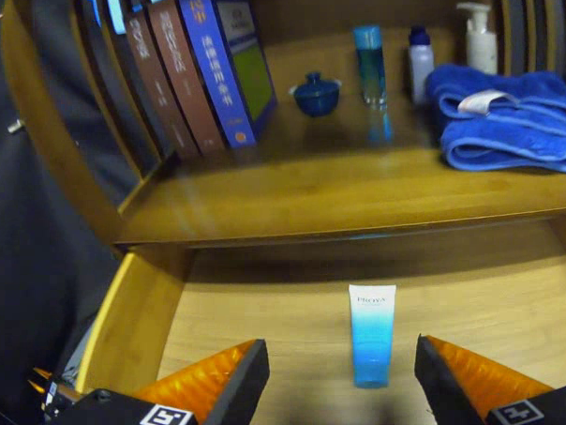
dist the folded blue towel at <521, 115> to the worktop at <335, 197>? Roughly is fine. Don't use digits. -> eight inches
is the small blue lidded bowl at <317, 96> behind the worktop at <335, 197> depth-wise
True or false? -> true
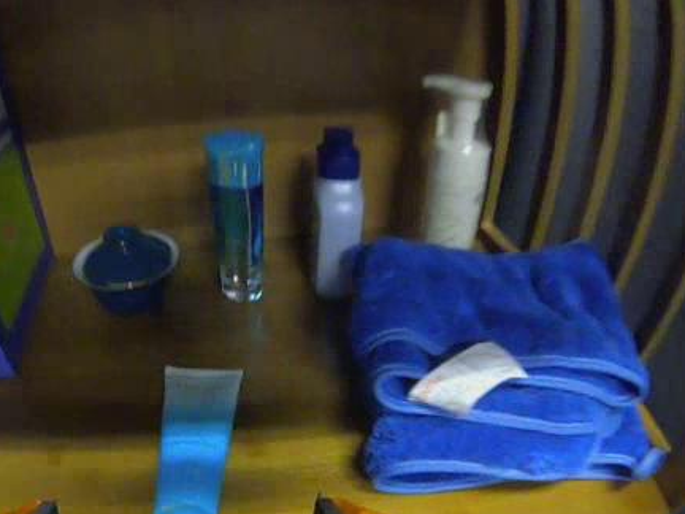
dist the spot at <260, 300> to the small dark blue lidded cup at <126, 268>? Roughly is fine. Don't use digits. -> four inches
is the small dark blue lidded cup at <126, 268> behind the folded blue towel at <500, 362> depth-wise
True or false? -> true
